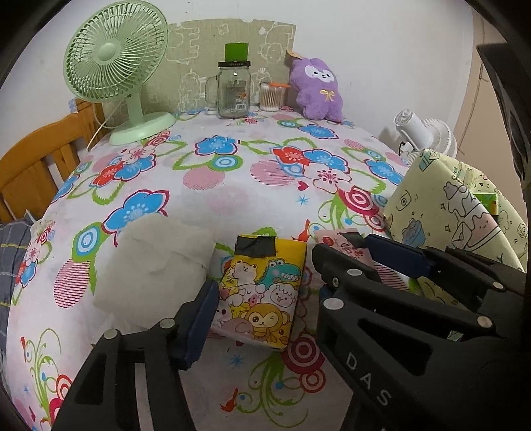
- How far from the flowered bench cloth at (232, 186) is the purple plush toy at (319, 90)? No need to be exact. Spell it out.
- four hundred two millimetres
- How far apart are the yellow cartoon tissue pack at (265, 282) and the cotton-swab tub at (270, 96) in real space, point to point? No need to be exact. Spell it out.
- five hundred seven millimetres
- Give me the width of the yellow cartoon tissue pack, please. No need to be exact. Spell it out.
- forty-nine millimetres
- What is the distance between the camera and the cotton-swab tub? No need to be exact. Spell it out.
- four hundred fifty-two millimetres
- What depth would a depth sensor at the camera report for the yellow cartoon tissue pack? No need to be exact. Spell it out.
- one hundred twenty-five millimetres
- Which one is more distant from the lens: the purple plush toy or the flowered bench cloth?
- the purple plush toy
